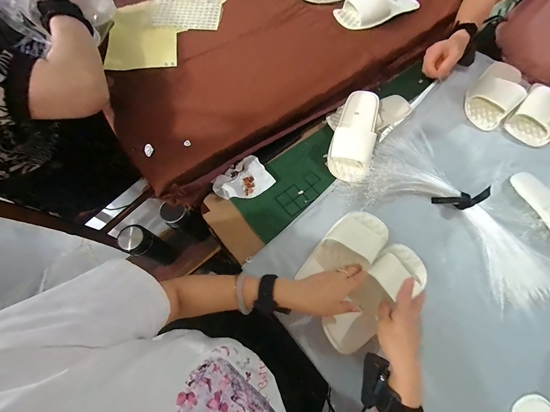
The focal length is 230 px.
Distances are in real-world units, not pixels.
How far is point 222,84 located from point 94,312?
1.521ft

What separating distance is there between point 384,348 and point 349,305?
2.86 inches

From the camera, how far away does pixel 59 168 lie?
2.035 ft

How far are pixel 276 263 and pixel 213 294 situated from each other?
0.141m

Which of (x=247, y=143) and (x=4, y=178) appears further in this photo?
(x=4, y=178)

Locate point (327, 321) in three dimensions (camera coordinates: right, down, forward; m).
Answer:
(0.091, 0.200, 0.405)

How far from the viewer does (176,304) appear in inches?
14.24

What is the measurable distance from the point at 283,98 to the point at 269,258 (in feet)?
1.187

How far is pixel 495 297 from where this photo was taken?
1.495ft

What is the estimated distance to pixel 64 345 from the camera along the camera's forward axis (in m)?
0.180

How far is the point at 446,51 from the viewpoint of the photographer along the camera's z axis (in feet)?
1.895

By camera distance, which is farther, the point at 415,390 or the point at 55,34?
the point at 55,34

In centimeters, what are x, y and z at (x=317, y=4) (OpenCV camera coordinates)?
(11.6, -55.6, 64.1)

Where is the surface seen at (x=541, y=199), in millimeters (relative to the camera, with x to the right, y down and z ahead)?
(607, -17, 534)

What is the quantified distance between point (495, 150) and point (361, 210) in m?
0.423

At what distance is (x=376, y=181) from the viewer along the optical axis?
0.520 m

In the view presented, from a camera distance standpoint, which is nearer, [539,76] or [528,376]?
[528,376]

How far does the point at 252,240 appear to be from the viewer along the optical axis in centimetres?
57.5

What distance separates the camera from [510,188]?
0.553m

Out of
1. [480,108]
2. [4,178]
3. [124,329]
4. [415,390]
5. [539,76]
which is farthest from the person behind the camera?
[539,76]

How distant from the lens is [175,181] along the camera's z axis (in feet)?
1.402

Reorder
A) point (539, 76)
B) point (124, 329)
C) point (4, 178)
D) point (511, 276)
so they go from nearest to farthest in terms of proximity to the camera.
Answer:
point (124, 329) → point (511, 276) → point (4, 178) → point (539, 76)

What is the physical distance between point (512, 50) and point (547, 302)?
30.34 inches
